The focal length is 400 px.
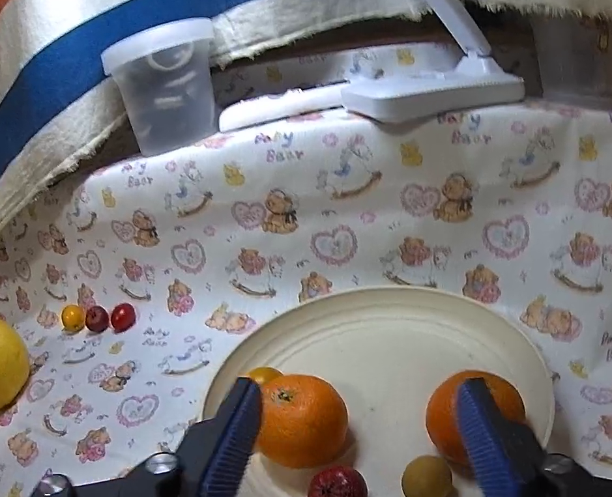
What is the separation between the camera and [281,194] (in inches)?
11.82

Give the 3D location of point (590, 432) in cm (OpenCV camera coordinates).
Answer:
(16.0, 10.4, 16.8)

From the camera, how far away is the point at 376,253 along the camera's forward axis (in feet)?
0.996

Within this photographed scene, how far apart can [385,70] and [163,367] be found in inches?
12.76

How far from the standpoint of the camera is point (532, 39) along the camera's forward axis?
294 mm

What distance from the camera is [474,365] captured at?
22.4 centimetres

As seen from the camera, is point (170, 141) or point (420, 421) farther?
point (170, 141)

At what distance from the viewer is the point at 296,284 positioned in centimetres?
33.0

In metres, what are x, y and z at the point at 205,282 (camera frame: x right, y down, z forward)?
(-0.091, 0.029, 0.352)

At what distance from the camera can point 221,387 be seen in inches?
9.12

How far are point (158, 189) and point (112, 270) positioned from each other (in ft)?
0.384

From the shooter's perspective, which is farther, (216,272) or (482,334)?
(216,272)

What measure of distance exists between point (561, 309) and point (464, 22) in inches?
9.05

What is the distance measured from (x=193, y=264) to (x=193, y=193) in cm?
6.8

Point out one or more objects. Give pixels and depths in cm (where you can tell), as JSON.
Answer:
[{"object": "small red fruit", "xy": [337, 493], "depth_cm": 14.9}, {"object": "small orange-yellow fruit", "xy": [266, 374]}, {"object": "small yellowish fruit", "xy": [426, 482], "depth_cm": 14.6}, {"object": "plate", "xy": [388, 325], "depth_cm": 27.5}, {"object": "orange", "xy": [300, 418], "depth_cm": 17.4}]

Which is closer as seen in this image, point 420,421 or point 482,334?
point 420,421

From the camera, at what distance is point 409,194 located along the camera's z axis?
10.95 inches

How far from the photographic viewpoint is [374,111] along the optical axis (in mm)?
251
